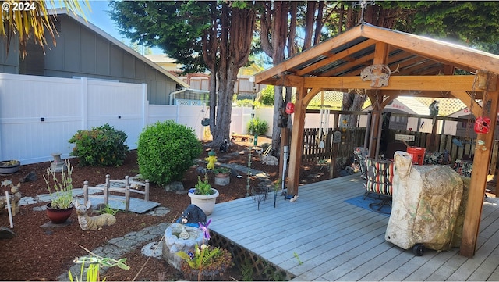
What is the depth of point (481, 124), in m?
3.570
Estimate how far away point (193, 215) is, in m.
3.967
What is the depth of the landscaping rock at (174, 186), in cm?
653.1
